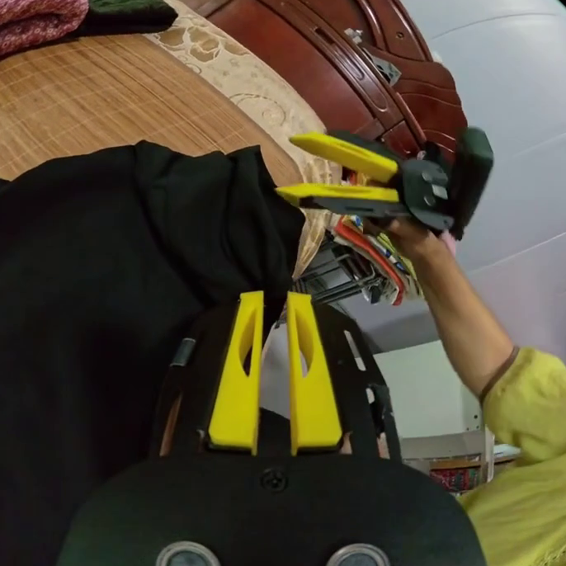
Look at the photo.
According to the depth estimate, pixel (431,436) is 860 mm from the camera.
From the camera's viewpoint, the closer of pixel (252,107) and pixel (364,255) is pixel (252,107).
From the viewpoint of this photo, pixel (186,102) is 481 mm away.
